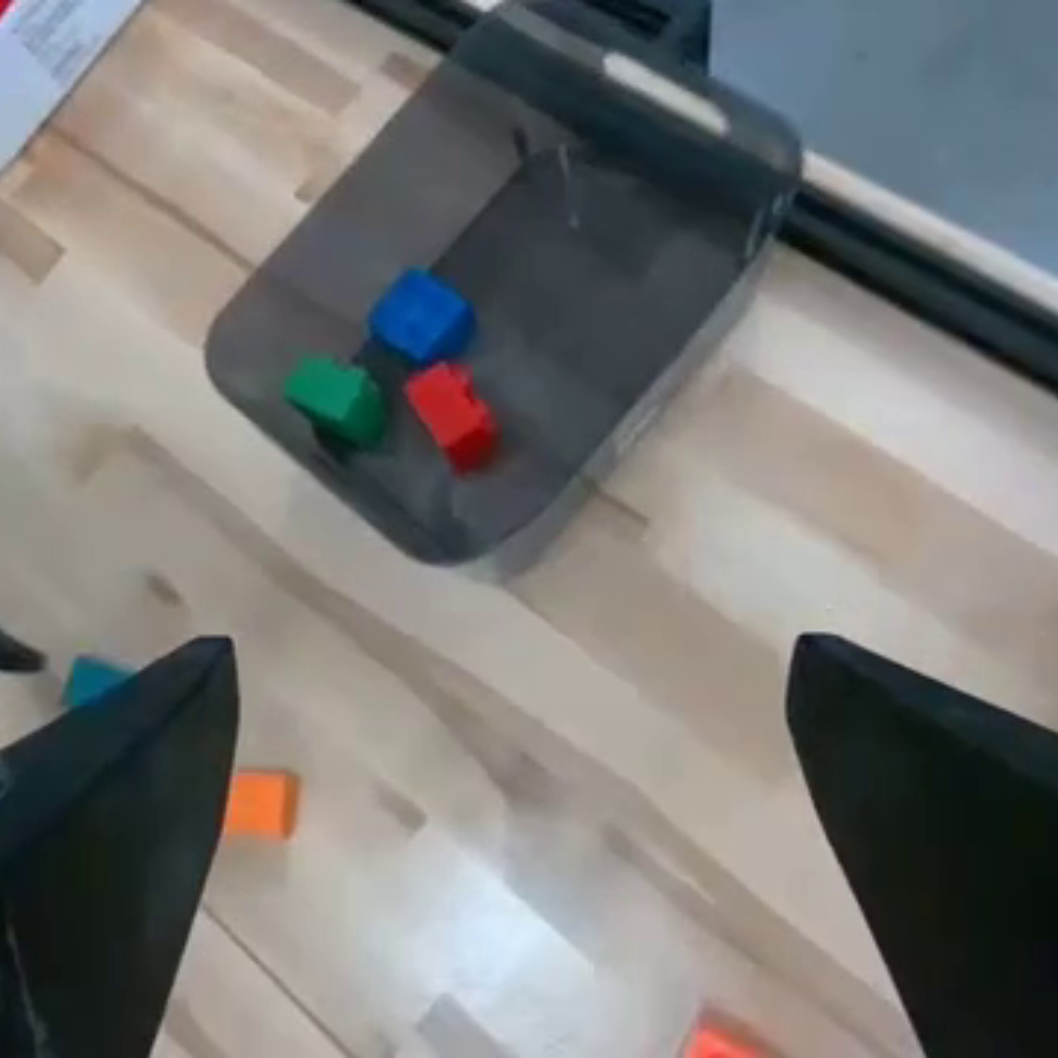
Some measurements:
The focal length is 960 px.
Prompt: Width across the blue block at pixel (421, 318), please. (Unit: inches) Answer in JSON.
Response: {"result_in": 1.6}

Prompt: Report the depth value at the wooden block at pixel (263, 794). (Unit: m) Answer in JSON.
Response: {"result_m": 0.377}

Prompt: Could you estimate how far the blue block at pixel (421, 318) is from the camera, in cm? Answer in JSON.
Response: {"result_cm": 39.8}

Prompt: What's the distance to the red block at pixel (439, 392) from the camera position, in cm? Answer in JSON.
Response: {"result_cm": 37.5}

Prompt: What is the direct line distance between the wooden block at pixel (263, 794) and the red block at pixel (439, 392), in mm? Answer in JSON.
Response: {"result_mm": 173}

